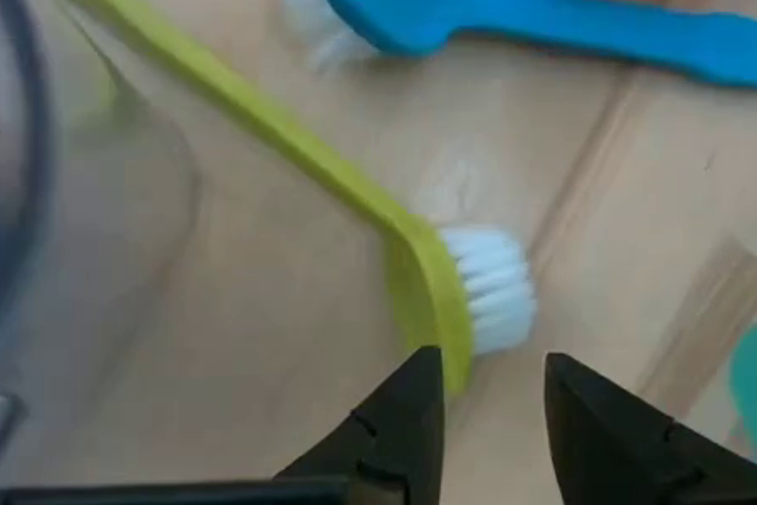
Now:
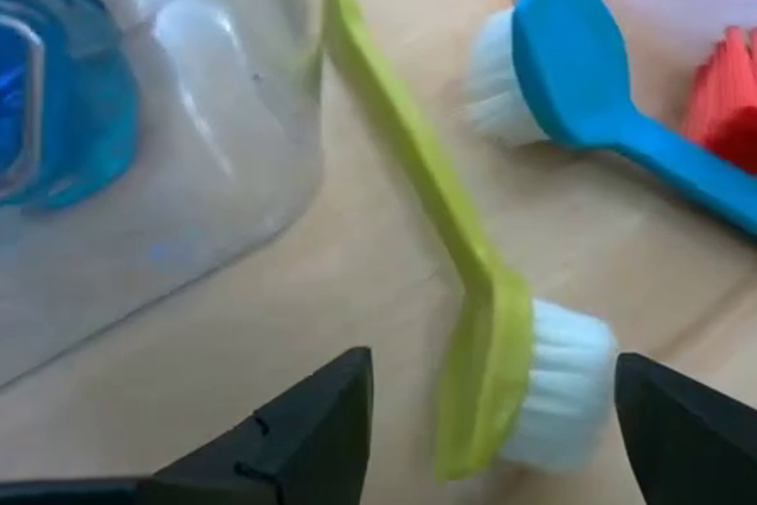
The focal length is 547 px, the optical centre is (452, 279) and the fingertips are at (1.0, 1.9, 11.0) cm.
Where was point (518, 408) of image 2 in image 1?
[471, 331]
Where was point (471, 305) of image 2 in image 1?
[393, 249]
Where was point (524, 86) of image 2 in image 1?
[349, 22]
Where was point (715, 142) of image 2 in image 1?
out of view
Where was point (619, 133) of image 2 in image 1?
[458, 18]
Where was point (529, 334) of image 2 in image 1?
[456, 274]
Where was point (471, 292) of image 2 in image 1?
[386, 237]
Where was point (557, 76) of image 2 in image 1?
[380, 5]
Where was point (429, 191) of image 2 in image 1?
[307, 165]
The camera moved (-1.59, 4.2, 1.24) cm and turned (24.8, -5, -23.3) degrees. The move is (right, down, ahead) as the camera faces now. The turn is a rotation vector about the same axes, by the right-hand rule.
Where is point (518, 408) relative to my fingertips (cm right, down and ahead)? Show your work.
Same point in image 1: (471, 331)
Lens distortion: small
Corrected for the turn = (471, 331) rotated by (-24.8, 5, 23.3) degrees = (446, 606)
Disparity in y = 606 - 408 = 198 px
Pixels from centre = 606 - 279 = 327 px
Depth = (focal length * move down - pixels from centre * move ahead) / disparity = (547 * 4.2 - 327 * 1.24) / 198 = (2297.4 - 405.48) / 198 = 1891.92 / 198 = 9.6 cm
Right of the camera = (x - centre x) * depth / focal length = (518 - 452) * 9.6 / 547 = 1.2 cm
Down from the camera = (y - centre y) * depth / focal length = (408 - 279) * 9.6 / 547 = 2.3 cm
Offset = (right, down, depth) - fingertips = (1.2, 2.3, 9.6) - (1.0, 1.9, 11.0) = (0.2, 0.4, -1.4) cm
Between the fingers? yes
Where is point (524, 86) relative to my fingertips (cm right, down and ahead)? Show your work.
Same point in image 1: (349, 22)
Lens distortion: small
Corrected for the turn = (349, 22) rotated by (-24.8, 5, 23.3) degrees = (458, 263)
Disparity in y = 263 - 86 = 177 px
Pixels from centre = 263 - 279 = -16 px
Depth = (focal length * move down - pixels from centre * move ahead) / disparity = (547 * 4.2 - (-16) * 1.24) / 177 = (2297.4 - (-19.84)) / 177 = 2317.24 / 177 = 13.1 cm
Right of the camera = (x - centre x) * depth / focal length = (524 - 452) * 13.1 / 547 = 1.7 cm
Down from the camera = (y - centre y) * depth / focal length = (86 - 279) * 13.1 / 547 = -4.6 cm
Offset = (right, down, depth) - fingertips = (1.7, -4.6, 13.1) - (1.0, 1.9, 11.0) = (0.7, -6.5, 2.1) cm
Between the fingers? no
